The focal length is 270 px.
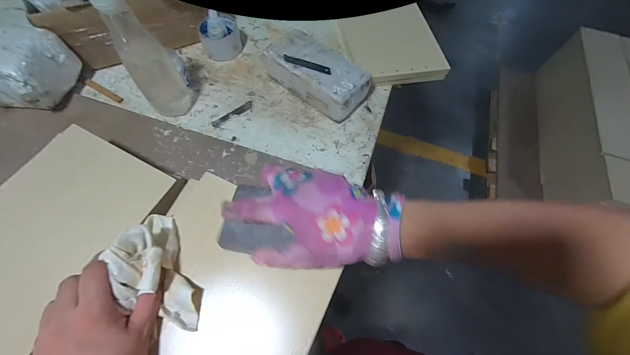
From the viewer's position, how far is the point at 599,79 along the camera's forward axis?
1.308 metres

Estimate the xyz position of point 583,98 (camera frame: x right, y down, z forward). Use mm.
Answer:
(1320, -390, 1346)

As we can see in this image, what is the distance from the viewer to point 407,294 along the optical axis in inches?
47.63

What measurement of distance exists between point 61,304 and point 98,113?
414 millimetres

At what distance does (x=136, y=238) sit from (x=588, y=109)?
72.18 inches

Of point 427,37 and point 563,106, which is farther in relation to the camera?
point 563,106

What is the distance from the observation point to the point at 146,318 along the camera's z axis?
0.799 feet

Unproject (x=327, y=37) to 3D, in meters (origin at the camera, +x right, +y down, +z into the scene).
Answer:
(0.029, -0.336, 0.657)

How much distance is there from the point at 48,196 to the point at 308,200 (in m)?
0.386

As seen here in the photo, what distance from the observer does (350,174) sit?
49.3cm

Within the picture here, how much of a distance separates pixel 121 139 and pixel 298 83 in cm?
34.0

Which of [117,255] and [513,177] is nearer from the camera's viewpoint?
[117,255]

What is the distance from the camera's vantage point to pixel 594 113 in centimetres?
127.3

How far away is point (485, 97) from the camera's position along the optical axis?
180.8cm

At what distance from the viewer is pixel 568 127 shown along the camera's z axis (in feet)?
4.584

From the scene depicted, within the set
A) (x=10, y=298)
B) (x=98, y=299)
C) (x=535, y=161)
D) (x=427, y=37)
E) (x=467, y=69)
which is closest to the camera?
(x=98, y=299)

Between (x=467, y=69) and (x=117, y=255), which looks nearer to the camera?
(x=117, y=255)

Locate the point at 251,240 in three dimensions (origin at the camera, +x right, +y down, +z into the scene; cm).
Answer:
(-6.3, 6.1, 26.8)

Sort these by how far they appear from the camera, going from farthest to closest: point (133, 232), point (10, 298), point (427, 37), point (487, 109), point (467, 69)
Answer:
point (467, 69) > point (487, 109) > point (427, 37) > point (10, 298) > point (133, 232)

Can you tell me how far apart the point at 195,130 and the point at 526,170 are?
165.9cm

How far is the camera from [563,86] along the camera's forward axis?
1.487 m

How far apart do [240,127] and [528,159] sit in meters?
1.600

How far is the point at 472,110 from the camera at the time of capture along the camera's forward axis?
1.769 meters
